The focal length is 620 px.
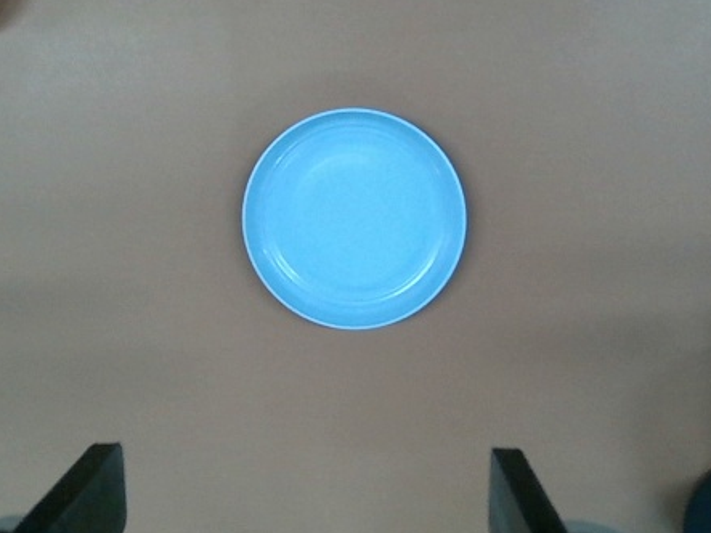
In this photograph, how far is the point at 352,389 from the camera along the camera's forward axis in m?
0.62

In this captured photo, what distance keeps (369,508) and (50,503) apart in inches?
22.33

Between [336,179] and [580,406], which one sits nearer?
[336,179]

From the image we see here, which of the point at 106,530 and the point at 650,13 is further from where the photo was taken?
the point at 650,13

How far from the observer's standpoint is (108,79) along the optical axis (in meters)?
0.56

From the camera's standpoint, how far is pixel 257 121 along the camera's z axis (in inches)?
22.14

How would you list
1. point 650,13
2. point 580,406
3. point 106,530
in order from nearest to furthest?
point 106,530 < point 650,13 < point 580,406

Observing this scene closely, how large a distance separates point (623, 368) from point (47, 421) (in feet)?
1.90

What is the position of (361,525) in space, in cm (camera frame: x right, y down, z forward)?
(0.7, 26.7, 65.3)

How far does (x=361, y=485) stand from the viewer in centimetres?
64.2

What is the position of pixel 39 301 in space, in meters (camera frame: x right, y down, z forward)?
(-0.313, 0.034, 0.613)

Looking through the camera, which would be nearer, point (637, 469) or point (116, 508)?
point (116, 508)

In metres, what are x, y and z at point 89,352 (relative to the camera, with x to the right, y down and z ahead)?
(-0.266, 0.086, 0.623)

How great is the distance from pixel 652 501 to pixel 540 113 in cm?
40.6

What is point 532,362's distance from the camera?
604mm

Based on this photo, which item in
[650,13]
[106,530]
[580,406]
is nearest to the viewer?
[106,530]

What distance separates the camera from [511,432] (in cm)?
62.2

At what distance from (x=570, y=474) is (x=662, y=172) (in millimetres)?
308

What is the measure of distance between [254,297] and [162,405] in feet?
0.49

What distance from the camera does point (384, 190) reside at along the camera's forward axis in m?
0.57

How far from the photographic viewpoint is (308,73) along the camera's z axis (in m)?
0.55

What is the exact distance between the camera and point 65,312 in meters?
0.61

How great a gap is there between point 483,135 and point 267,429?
1.171 ft
